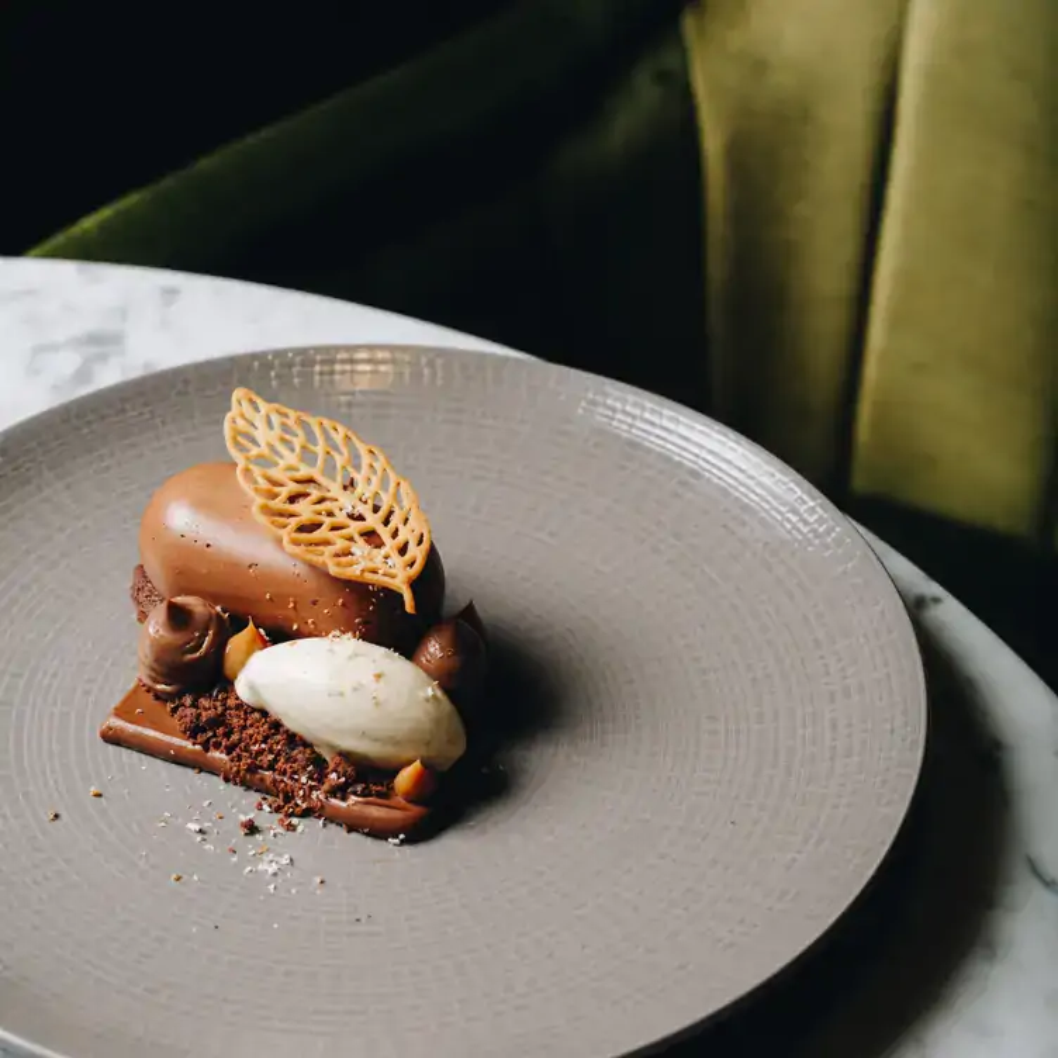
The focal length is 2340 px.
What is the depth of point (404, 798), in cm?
54.4
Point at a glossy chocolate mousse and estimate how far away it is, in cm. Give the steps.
Pixel: (263, 573)
Endpoints: (145, 517), (421, 632)
Size in pixels = sqrt((421 - 145)**2 + (632 - 517)**2) = 299 px
Physical size ~ 7.5 cm
Depth = focal length * physical size / size in pixels = 2340 * 7.5 / 299 = 58.7 cm
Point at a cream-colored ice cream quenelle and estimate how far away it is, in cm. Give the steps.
Pixel: (356, 702)
Endpoints: (246, 663), (466, 742)
Size in pixels = sqrt((466 - 246)**2 + (742 - 663)**2) = 234 px
Physical size ~ 5.5 cm
Depth = focal length * physical size / size in pixels = 2340 * 5.5 / 234 = 55.0 cm
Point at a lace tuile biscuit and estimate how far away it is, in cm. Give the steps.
Pixel: (328, 495)
Endpoints: (232, 408), (418, 574)
Size in pixels = sqrt((418 - 232)**2 + (574 - 408)**2) = 249 px
Physical size ~ 6.2 cm
Depth = focal length * physical size / size in pixels = 2340 * 6.2 / 249 = 58.3 cm
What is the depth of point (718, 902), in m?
0.516
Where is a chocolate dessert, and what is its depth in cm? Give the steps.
Pixel: (303, 626)
Endpoints: (235, 394), (379, 833)
Size in pixels = sqrt((379 - 235)**2 + (833 - 394)**2) = 462 px
Physical size ~ 11.2 cm
Depth = focal length * physical size / size in pixels = 2340 * 11.2 / 462 = 56.7 cm
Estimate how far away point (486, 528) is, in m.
0.634
